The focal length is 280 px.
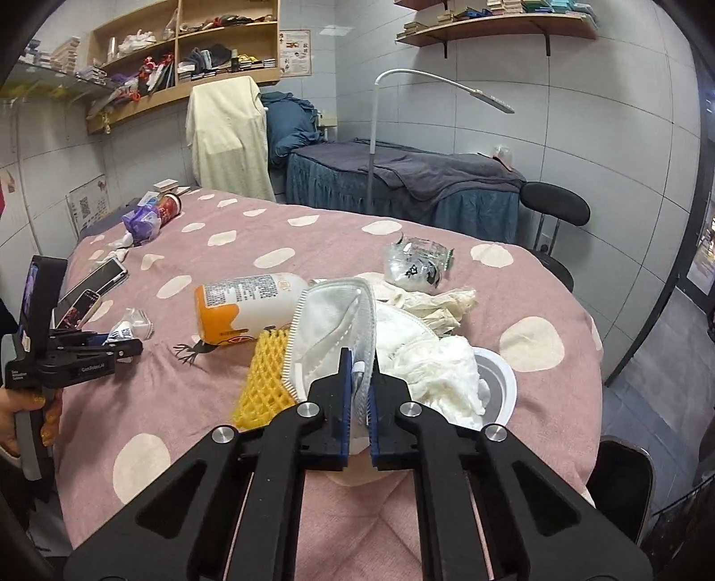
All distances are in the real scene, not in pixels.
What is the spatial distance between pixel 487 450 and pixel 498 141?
4.788 feet

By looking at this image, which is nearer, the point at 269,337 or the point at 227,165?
the point at 269,337

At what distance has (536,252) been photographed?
934 mm

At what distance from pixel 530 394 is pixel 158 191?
1355 mm

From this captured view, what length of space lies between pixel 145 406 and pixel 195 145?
154.1 cm

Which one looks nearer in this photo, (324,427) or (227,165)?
(324,427)

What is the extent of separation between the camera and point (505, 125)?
103.0 centimetres

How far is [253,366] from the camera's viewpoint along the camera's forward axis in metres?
0.17

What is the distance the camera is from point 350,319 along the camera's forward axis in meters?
0.15

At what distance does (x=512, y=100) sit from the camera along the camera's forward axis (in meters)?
0.93

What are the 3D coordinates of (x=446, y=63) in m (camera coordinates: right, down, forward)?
(0.509, -1.315, 1.143)

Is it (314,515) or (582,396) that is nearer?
(314,515)

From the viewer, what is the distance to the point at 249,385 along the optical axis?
0.536ft

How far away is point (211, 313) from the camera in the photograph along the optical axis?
21.0 centimetres

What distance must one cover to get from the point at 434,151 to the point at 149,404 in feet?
5.90

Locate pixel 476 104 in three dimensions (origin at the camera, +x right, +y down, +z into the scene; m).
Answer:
(0.619, -0.979, 1.122)

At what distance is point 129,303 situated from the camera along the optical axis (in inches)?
14.00

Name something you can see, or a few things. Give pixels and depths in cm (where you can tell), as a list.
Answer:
- dark blue treatment bed (402,187): 81.9 cm
- orange-and-white bottle (250,308): 22.7 cm
- yellow foam net (261,385)
- white face mask (330,321): 15.3 cm
- white round lid (503,378): 14.7 cm
- clear plastic wrapper (415,263)
